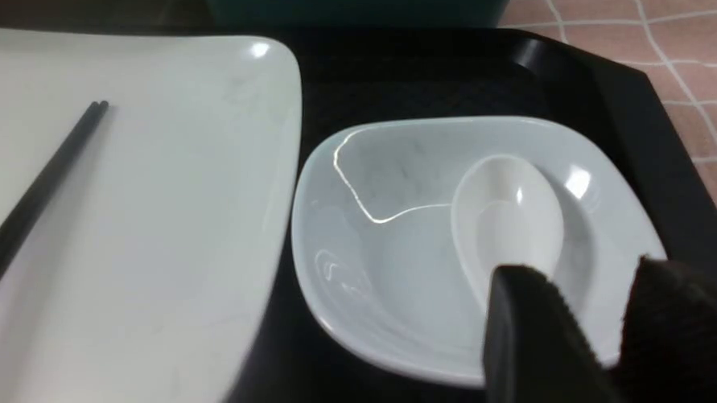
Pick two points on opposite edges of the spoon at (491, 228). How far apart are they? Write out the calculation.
True size ≈ 4.4 cm
Edge pixels: (454, 244), (557, 200)
Size in the image = √((557 − 454)² + (244 − 200)²) = 112 px
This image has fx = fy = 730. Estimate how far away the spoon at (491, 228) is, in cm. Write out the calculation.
Distance = focal length × true size ÷ size in the image = 730 × 4.4 ÷ 112 = 28.7 cm
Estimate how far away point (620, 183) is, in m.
0.28
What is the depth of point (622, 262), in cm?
26.7
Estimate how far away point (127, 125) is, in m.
0.36
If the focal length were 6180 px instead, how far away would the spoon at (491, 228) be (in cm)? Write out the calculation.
Distance = focal length × true size ÷ size in the image = 6180 × 4.4 ÷ 112 = 242.8 cm
